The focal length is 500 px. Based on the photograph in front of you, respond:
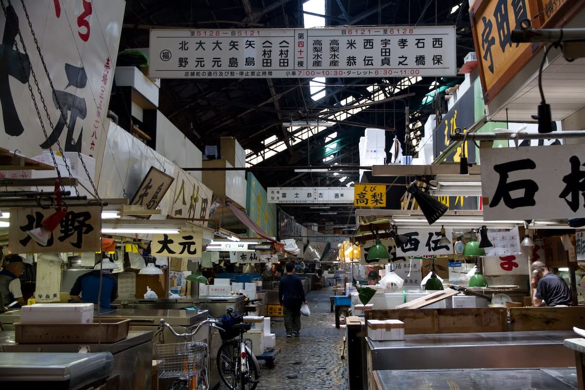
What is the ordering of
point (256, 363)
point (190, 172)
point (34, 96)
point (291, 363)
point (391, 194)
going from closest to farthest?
point (34, 96), point (256, 363), point (291, 363), point (190, 172), point (391, 194)

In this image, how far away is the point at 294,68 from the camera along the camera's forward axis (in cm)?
716

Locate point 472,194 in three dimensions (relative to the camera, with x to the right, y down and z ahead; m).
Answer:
(2.51, -0.01, 6.98)

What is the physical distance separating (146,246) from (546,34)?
40.6ft

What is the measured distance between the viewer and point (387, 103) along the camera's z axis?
806 inches

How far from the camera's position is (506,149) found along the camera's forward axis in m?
3.77

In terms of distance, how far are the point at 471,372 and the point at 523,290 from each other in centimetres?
904

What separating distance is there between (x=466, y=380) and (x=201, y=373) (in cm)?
327

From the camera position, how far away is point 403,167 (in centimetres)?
507

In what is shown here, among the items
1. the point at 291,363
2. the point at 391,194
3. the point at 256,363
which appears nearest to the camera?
the point at 256,363

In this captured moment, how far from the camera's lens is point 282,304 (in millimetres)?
13875

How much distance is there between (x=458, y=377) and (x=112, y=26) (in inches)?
257

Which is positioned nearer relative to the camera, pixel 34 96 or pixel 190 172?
pixel 34 96

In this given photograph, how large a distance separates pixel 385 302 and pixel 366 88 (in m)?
11.1

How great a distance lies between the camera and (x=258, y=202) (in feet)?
74.8

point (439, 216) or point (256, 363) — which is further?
point (256, 363)

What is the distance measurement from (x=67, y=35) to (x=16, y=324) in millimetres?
3506

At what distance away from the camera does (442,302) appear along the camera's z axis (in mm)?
9688

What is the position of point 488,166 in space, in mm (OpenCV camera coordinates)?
(1474, -211, 3758)

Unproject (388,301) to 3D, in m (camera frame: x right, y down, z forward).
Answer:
(1.96, 2.18, 10.25)

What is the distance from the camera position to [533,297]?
905 cm

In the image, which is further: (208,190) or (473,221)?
(208,190)

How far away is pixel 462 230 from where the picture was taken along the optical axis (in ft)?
39.3
